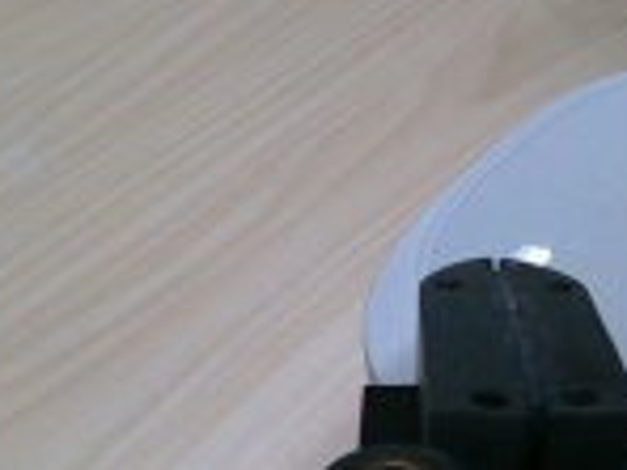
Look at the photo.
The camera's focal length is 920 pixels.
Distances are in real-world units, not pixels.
The Euclidean distance from pixel (95,298) to pixel (298,374) measures 0.070 m.
The distance from pixel (112,69) to pixel (446,69) is 0.125 m.
When pixel (298,374) and pixel (112,69) are compared by camera distance, the farther is pixel (112,69).
Relative to the camera, pixel (442,158) sits at a depth of 0.315 m.
The camera is separated from pixel (446,69) by 0.349 m.
A straight line from pixel (302,112) to pixel (442,158) would be 0.055 m long.
Depth comparison of pixel (95,298) and pixel (302,112): the farther is pixel (302,112).
Pixel (196,65) has a depth from the camera of 0.363 m.
